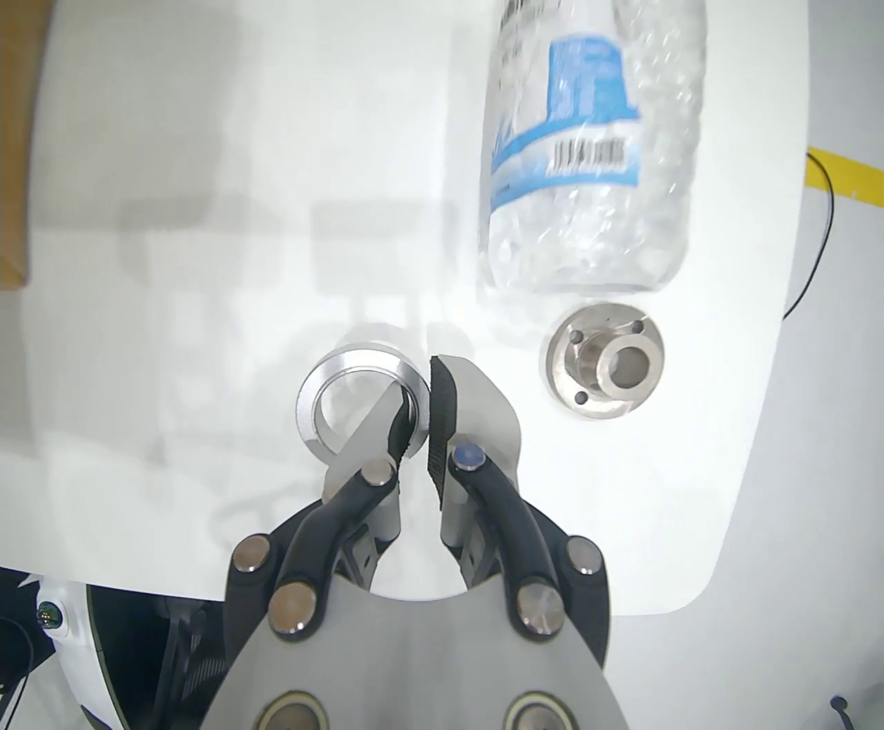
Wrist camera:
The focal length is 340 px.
How wide do my fingers need to spread to hold the silver flange at (606, 353)? (Unit: mm) Format: JSON
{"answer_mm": 51}
Next, the distance between the silver flange at (606, 353) and the round metal flange at (367, 356). (Unit: mm) Format: JSON
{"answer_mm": 103}
In this image, which is closer: the silver flange at (606, 353) or the round metal flange at (367, 356)? Format: JSON
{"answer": "round metal flange"}
